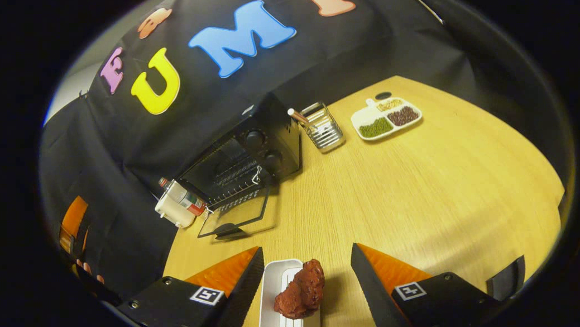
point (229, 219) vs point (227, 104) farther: Point (227, 104).
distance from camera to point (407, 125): 29.4 cm.
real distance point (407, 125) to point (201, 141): 81.4 cm.
